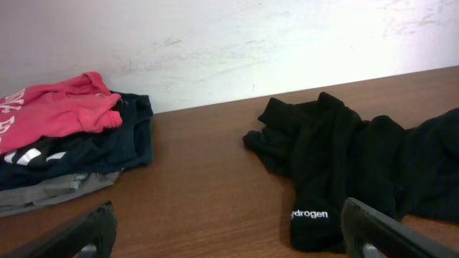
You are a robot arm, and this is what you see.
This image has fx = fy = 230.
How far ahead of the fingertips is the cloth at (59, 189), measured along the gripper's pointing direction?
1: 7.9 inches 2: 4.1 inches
1: 7.9 inches
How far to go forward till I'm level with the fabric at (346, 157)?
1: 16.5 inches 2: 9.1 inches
2: 9.1 inches
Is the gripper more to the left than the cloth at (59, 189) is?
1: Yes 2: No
2: No
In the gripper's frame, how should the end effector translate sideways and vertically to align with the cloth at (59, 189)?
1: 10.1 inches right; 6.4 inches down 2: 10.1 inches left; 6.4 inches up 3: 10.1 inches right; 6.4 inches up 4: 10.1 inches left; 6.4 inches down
4: 10.1 inches left; 6.4 inches down
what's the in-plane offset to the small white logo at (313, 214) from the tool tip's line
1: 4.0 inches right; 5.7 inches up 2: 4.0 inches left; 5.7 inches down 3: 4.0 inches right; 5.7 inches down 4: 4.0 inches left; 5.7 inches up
3: 4.0 inches right; 5.7 inches down
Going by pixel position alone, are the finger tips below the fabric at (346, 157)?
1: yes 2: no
1: yes
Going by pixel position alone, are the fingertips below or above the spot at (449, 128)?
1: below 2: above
1: below
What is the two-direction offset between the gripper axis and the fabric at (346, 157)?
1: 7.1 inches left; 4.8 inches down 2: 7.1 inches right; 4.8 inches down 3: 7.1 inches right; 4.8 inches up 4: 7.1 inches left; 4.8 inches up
2: 7.1 inches right; 4.8 inches down
